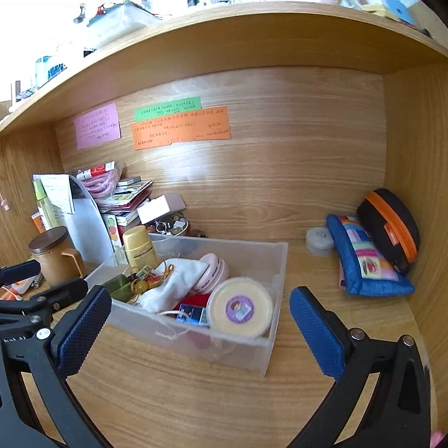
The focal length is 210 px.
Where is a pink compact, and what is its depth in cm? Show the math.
Pixel: (213, 272)
Opposite edges: (206, 294), (217, 256)
Apparent span = √((217 − 206)² + (294 − 256)²) = 40 px
Physical span ≈ 5.5 cm
Distance = focal length × physical span / apparent span = 210 × 5.5 / 40 = 28.9 cm
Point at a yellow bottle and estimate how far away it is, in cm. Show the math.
Pixel: (139, 246)
Opposite edges: (125, 255), (152, 243)
Apparent span = √((152 − 125)² + (255 − 243)²) = 30 px
Physical span ≈ 4.8 cm
Distance = focal length × physical span / apparent span = 210 × 4.8 / 30 = 33.6 cm
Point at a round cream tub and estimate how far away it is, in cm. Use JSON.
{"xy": [241, 308], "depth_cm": 20.1}
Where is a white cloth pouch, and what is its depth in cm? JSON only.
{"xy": [173, 281], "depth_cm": 27.1}
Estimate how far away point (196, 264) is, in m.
0.29
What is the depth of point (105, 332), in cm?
27.0
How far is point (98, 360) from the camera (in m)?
0.22
